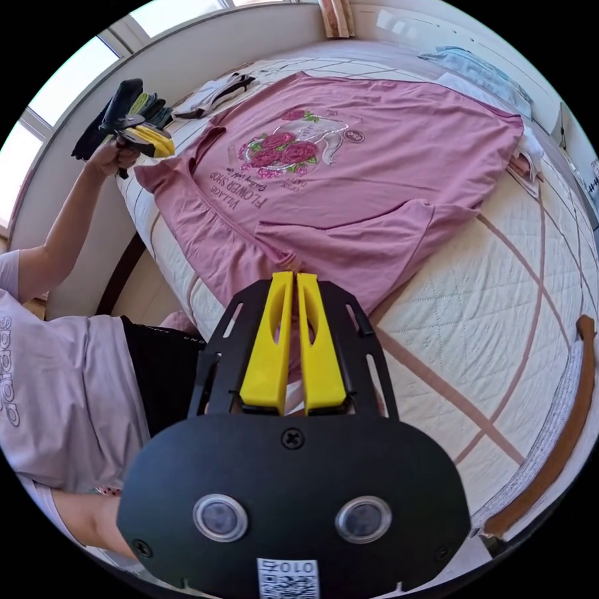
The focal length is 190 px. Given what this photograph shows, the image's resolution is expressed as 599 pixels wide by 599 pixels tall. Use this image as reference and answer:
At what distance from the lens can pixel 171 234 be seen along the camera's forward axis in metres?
0.260

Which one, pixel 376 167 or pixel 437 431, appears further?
pixel 376 167

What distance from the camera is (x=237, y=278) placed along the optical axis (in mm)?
199

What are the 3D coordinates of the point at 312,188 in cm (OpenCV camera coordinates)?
(1.6, -13.9, 20.9)

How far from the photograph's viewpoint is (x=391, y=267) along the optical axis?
161 mm

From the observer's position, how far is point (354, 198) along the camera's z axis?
0.197 metres

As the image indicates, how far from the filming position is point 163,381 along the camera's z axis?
30.2 cm

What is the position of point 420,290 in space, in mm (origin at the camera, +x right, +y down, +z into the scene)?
(124, -9, 168)

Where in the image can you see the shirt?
(389, 140)

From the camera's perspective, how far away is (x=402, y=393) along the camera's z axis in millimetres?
155

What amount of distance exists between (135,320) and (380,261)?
174.0cm

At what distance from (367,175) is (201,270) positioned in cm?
25.0

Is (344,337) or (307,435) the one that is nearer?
(307,435)

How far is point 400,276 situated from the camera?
0.160 m

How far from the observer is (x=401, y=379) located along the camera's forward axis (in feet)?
0.519

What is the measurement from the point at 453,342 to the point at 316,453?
0.188 m

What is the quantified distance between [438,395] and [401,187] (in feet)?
0.820

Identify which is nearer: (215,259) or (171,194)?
(215,259)
